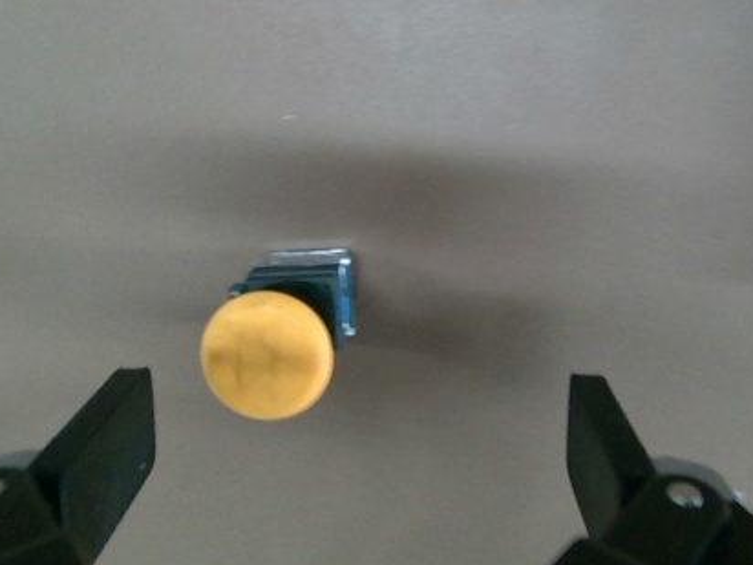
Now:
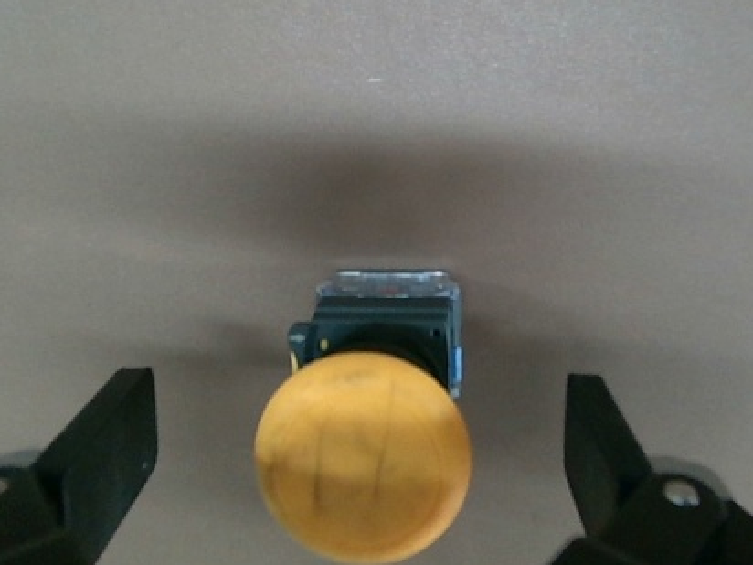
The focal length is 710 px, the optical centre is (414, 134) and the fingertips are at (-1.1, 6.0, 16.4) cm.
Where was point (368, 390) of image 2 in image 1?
[265, 312]
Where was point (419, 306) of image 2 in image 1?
[317, 269]
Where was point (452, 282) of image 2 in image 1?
[347, 254]
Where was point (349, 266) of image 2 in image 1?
[280, 248]
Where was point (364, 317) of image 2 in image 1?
[280, 278]
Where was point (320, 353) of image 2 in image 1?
[241, 295]
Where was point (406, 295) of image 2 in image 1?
[312, 263]
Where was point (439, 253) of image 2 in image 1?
[348, 236]
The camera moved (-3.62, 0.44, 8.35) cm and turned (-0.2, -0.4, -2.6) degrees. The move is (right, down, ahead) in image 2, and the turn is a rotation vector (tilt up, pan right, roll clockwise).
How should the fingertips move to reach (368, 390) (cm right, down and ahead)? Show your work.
In image 1: (265, 312)
Lens distortion: small
With the camera's turn undone = (265, 312) rotated by (0.2, 0.4, 2.6) degrees = (262, 302)
Parallax in x = 262 - 368 = -106 px
Pixels from centre = 262 - 414 = -152 px
Depth = (focal length × move right - pixels from centre × move ahead) / parallax = (710 × (-3.62) - (-152) × 8.35) / (-106) = (-2570.2 - (-1269.2)) / (-106) = -1301 / (-106) = 12.3 cm
Right of the camera = (x - centre x) × depth / focal length = (368 - 414) × 12.3 / 710 = -0.8 cm
Down from the camera = (y - centre y) × depth / focal length = (390 - 134) × 12.3 / 710 = 4.4 cm
From the fingertips = (right, down, depth) - fingertips = (-0.8, 4.4, 12.3) - (-1.1, 6.0, 16.4) = (0.3, -1.6, -4.1) cm
Between the fingers? no
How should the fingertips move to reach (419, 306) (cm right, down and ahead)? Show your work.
In image 1: (317, 269)
Lens distortion: small
With the camera's turn undone = (317, 269) rotated by (0.2, 0.4, 2.6) degrees = (316, 262)
Parallax in x = 316 - 419 = -103 px
Pixels from centre = 316 - 414 = -98 px
Depth = (focal length × move right - pixels from centre × move ahead) / parallax = (710 × (-3.62) - (-98) × 8.35) / (-103) = (-2570.2 - (-818.3)) / (-103) = -1751.9 / (-103) = 17.0 cm
Right of the camera = (x - centre x) × depth / focal length = (419 - 414) × 17.0 / 710 = 0.1 cm
Down from the camera = (y - centre y) × depth / focal length = (306 - 134) × 17.0 / 710 = 4.1 cm
From the fingertips = (right, down, depth) - fingertips = (0.1, 4.1, 17.0) - (-1.1, 6.0, 16.4) = (1.2, -1.9, 0.6) cm
Between the fingers? maybe
